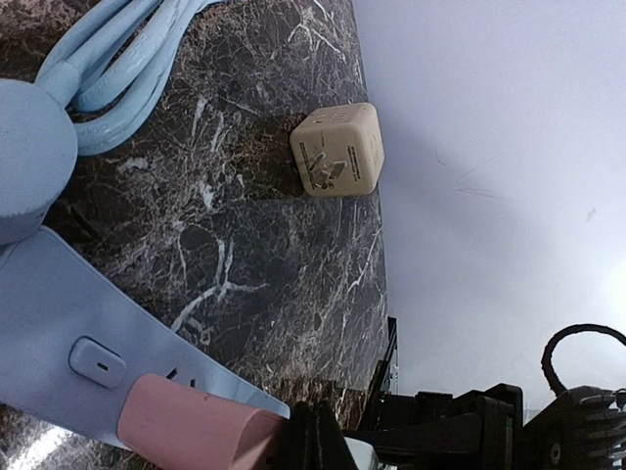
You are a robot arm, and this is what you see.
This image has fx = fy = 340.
For this image, determine the depth of the beige cube adapter at [337, 150].
Answer:
About 8.9in.
distance camera the point at [466, 398]
Answer:
About 6.2in.
Along the viewing direction, how far away is the point at [361, 328]?
Answer:
About 16.8in.
Depth check: which is nearer the camera, the point at [168, 154] or the point at [500, 259]?
Answer:
The point at [168, 154].
Looking at this photo, what's the depth of the point at [436, 371]?
Answer:
About 26.7in.
Is the point at [449, 333] set back farther from the camera than the point at [544, 37]?
Answer:
Yep.
